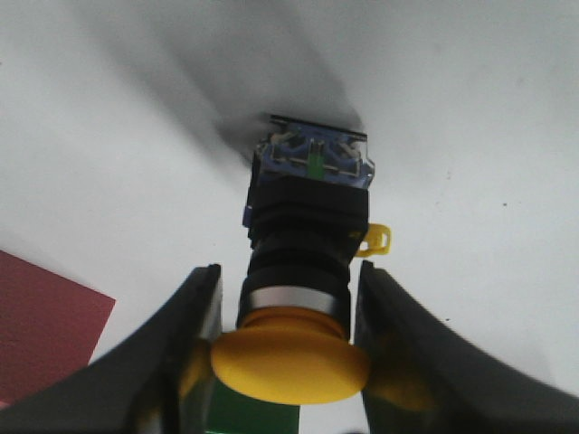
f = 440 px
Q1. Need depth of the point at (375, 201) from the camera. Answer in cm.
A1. Approximately 16.3 centimetres.

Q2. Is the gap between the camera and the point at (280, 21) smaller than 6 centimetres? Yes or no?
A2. No.

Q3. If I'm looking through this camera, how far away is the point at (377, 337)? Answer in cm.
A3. The depth is 10.0 centimetres.

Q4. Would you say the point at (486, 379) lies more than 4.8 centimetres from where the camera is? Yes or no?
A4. Yes.

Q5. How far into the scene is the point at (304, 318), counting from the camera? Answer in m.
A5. Somewhere near 0.100 metres.

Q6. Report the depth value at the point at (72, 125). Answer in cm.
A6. About 15.6 centimetres.

